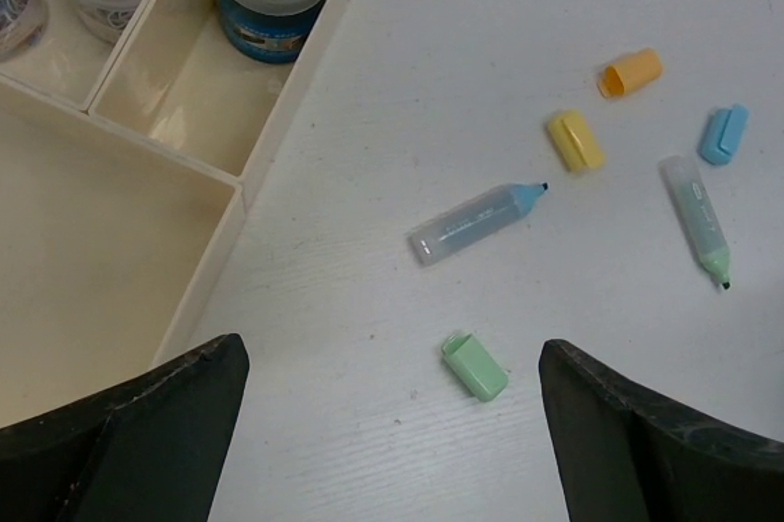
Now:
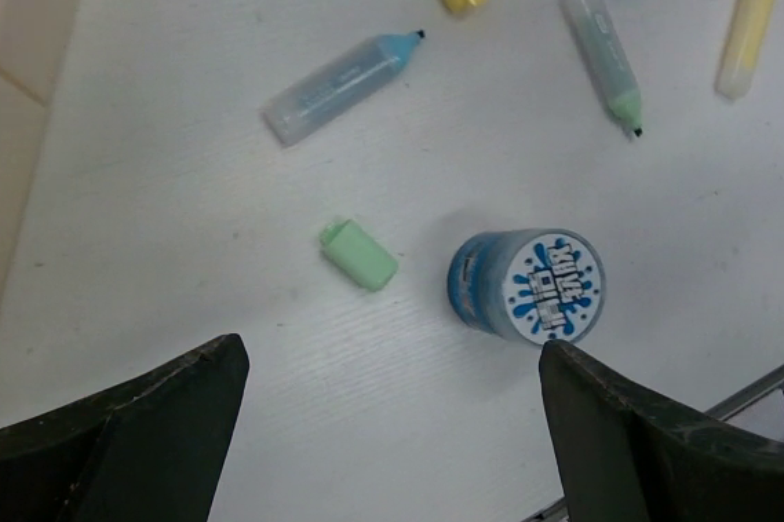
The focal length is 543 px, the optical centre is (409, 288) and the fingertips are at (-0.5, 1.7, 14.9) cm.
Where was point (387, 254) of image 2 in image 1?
[499, 369]
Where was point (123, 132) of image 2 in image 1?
[296, 240]
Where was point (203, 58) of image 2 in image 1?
[368, 189]
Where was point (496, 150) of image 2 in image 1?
[599, 288]
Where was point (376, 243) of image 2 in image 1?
[491, 357]
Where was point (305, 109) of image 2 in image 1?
[443, 236]
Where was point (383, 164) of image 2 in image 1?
[502, 290]
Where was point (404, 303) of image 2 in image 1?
[506, 416]
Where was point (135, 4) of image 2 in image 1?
[324, 144]
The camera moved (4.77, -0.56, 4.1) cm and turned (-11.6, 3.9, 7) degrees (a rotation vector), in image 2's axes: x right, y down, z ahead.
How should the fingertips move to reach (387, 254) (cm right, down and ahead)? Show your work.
Same point in image 1: (499, 369)
Lens distortion: small
With the camera's turn undone = (499, 369) rotated by (11.6, -3.9, -7) degrees = (463, 249)
Parallax in x = 463 - 387 = 76 px
Pixels from centre = 463 - 409 = 54 px
Depth = (focal length * move right - pixels from centre * move ahead) / parallax = (543 * 4.77 - 54 * 4.1) / 76 = (2590.11 - 221.4) / 76 = 2368.71 / 76 = 31.2 cm
Right of the camera = (x - centre x) * depth / focal length = (387 - 409) * 31.2 / 543 = -1.3 cm
Down from the camera = (y - centre y) * depth / focal length = (254 - 288) * 31.2 / 543 = -2.0 cm
From the fingertips = (right, down, depth) - fingertips = (-1.3, -2.0, 31.2) - (-0.5, 1.7, 14.9) = (-0.8, -3.7, 16.3) cm
Would closing now pinch that exact spot? no
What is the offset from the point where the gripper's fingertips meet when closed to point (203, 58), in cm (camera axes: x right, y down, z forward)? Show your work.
Same point in image 1: (368, 189)
Lens distortion: small
With the camera's turn undone = (368, 189) rotated by (11.6, -3.9, -7) degrees = (307, 77)
Parallax in x = 307 - 203 = 104 px
Pixels from centre = 307 - 409 = -102 px
Depth = (focal length * move right - pixels from centre * move ahead) / parallax = (543 * 4.77 - (-102) * 4.1) / 104 = (2590.11 - (-418.2)) / 104 = 3008.31 / 104 = 28.9 cm
Right of the camera ~ -11.1 cm
Down from the camera ~ -12.4 cm
From the fingertips = (right, down, depth) - fingertips = (-11.1, -12.4, 28.9) - (-0.5, 1.7, 14.9) = (-10.6, -14.1, 14.0) cm
Would closing now pinch that exact spot? no
